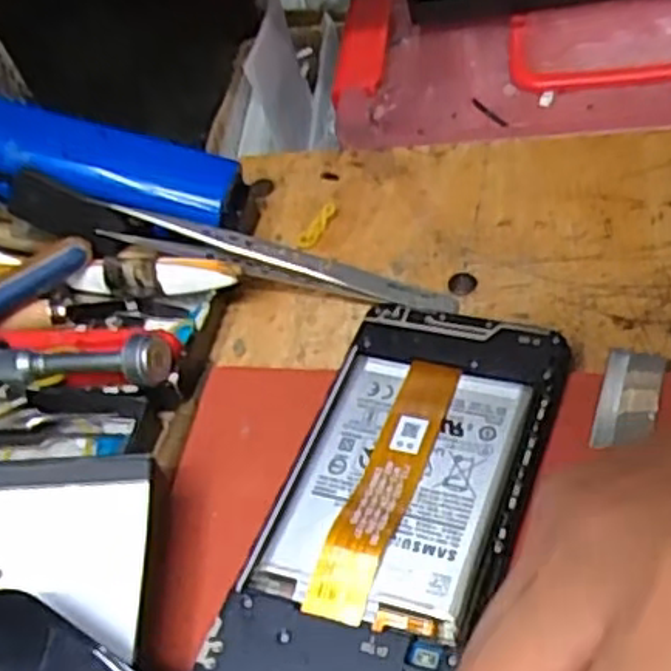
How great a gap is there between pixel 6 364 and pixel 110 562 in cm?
8.9

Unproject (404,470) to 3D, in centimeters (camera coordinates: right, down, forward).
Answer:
(2.1, 4.1, 25.9)

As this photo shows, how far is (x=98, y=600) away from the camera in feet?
0.82

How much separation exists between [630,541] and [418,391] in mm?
128

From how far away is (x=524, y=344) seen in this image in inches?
11.05

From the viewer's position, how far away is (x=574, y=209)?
334 millimetres

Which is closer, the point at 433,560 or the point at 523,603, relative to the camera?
the point at 523,603

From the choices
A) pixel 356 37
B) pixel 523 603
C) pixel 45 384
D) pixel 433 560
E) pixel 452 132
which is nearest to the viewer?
pixel 523 603

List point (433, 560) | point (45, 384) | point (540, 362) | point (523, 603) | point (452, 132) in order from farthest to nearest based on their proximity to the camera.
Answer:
point (452, 132) → point (45, 384) → point (540, 362) → point (433, 560) → point (523, 603)

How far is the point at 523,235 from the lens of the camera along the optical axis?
33.1 cm

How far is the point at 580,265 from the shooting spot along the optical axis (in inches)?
12.41

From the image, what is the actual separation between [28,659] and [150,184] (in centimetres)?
17.9

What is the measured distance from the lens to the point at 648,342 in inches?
11.22

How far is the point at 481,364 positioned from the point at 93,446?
13.3 centimetres

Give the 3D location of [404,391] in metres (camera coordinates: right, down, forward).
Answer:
(0.023, 0.018, 0.277)

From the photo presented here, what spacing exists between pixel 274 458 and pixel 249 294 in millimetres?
81

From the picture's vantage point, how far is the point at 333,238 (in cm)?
35.2

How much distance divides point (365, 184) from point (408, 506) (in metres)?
0.16

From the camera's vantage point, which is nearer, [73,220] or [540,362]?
[540,362]

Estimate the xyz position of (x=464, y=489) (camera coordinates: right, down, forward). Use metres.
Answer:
(0.038, 0.046, 0.250)

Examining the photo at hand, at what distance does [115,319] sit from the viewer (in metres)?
0.34

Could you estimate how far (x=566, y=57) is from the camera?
440 millimetres

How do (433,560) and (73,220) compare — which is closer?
(433,560)
